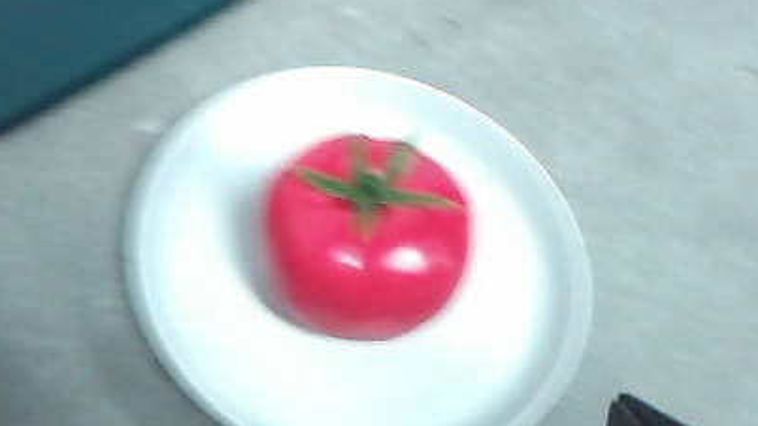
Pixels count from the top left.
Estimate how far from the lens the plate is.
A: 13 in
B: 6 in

A: 13 in

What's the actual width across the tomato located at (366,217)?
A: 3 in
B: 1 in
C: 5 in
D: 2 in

A: 3 in

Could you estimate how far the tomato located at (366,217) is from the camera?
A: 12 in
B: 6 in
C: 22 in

A: 12 in

